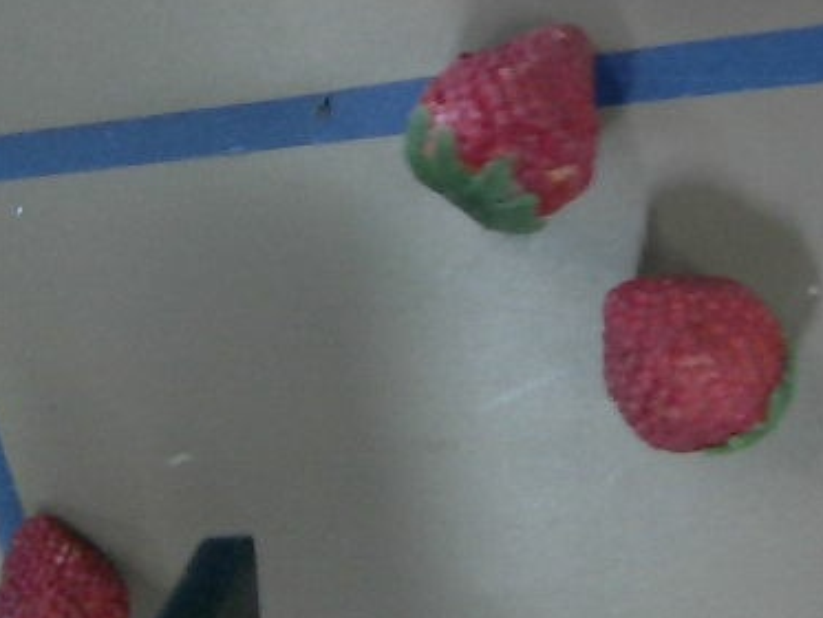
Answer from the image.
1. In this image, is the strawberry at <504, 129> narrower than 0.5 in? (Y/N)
N.
